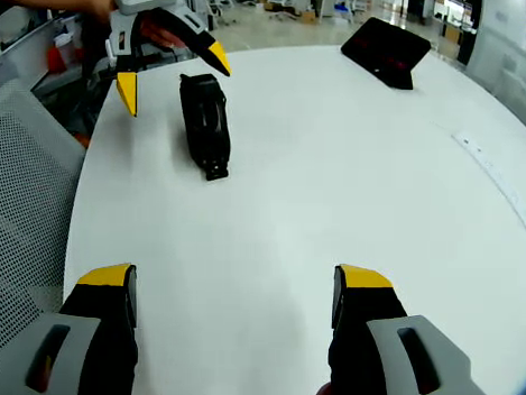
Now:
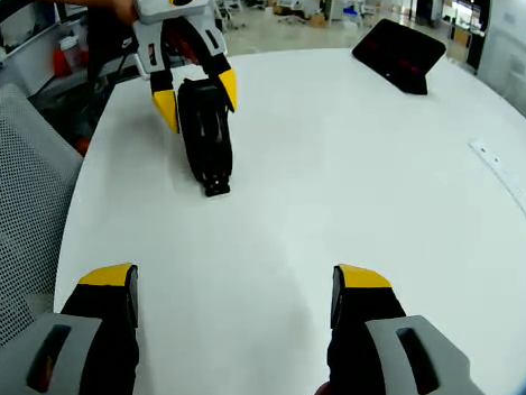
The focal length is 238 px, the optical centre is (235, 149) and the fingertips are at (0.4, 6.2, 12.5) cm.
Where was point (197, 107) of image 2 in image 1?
[198, 99]
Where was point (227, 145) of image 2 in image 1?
[225, 134]
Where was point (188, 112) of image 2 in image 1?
[190, 104]
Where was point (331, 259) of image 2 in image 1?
[329, 257]
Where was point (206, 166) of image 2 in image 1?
[206, 155]
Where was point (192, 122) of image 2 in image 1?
[193, 113]
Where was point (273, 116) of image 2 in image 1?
[266, 109]
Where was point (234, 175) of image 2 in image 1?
[232, 162]
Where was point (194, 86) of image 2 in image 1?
[195, 80]
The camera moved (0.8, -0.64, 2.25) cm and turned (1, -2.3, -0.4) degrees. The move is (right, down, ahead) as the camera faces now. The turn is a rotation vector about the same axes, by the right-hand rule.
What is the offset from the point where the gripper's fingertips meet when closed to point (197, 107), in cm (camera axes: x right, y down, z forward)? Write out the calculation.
Match in image 1: (198, 99)
Lens distortion: small
With the camera's turn undone = (198, 99) rotated by (-1, 2.3, 0.4) degrees = (208, 103)
Shift in x = 208 − 197 = 11 px
Pixels from centre = 208 − 235 = -27 px
Depth = (focal length × move right − pixels from centre × move ahead) ÷ shift = (238 × 0.8 − (-27) × 2.25) ÷ 11 = (190.4 − (-60.75)) ÷ 11 = 251.15 ÷ 11 = 22.8 cm
Right of the camera = (x − centre x) × depth ÷ focal length = (197 − 235) × 22.8 ÷ 238 = -3.6 cm
Down from the camera = (y − centre y) × depth ÷ focal length = (107 − 149) × 22.8 ÷ 238 = -4.0 cm
Offset = (right, down, depth) − fingertips = (-3.6, -4.0, 22.8) − (0.4, 6.2, 12.5) = (-4.0, -10.2, 10.3) cm
Between the fingers? no
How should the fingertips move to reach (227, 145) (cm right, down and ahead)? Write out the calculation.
Match in image 1: (225, 134)
Lens distortion: small
With the camera's turn undone = (225, 134) rotated by (-1, 2.3, 0.4) degrees = (235, 138)
Shift in x = 235 − 227 = 8 px, too small to triangulate
Depth by eye ≈ 22.7 cm
Right of the camera = (x − centre x) × depth ÷ focal length = (227 − 235) × 22.7 ÷ 238 = -0.8 cm
Down from the camera = (y − centre y) × depth ÷ focal length = (145 − 149) × 22.7 ÷ 238 = -0.4 cm
Offset = (right, down, depth) − fingertips = (-0.8, -0.4, 22.7) − (0.4, 6.2, 12.5) = (-1.2, -6.6, 10.2) cm
Between the fingers? no
